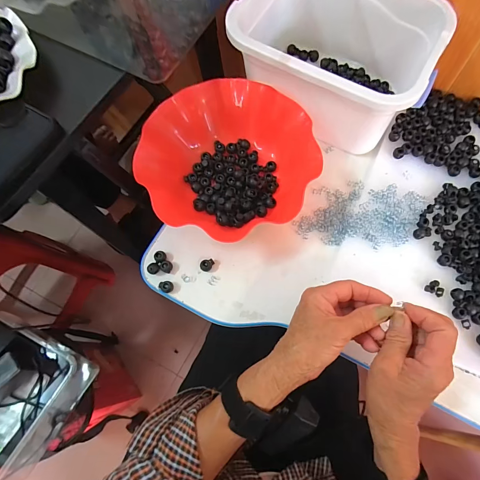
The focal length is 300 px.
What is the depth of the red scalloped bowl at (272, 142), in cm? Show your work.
Edges: (132, 164), (323, 164)
Real size ≈ 25.8 cm
Size in pixels = 323 - 132 = 191 px
Distance from the camera = focal length · real size / size in pixels = 300 · 25.8 / 191 = 40.5 cm
